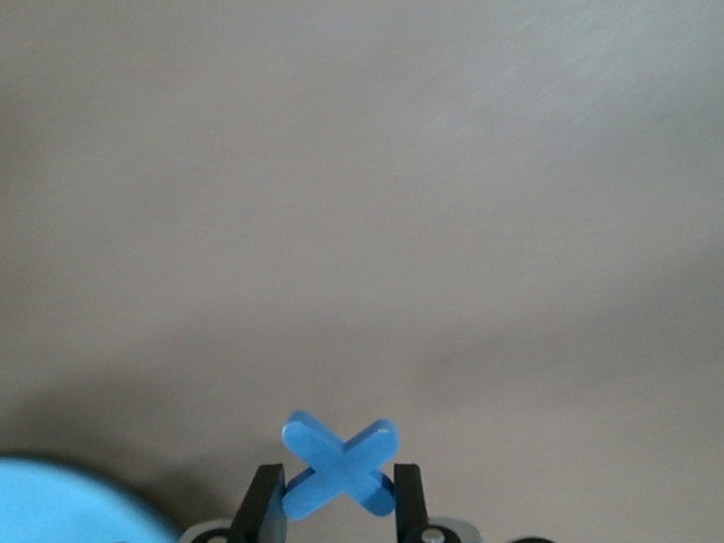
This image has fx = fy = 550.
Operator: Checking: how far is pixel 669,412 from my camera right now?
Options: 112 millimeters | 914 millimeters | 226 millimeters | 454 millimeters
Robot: 226 millimeters
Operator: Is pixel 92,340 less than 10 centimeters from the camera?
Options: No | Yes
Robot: No
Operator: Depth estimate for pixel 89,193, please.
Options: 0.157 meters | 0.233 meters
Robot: 0.233 meters
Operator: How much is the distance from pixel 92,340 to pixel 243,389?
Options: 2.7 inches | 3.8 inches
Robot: 2.7 inches
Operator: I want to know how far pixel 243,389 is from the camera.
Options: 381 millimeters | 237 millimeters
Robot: 237 millimeters
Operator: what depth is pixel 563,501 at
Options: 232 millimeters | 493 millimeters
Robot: 232 millimeters
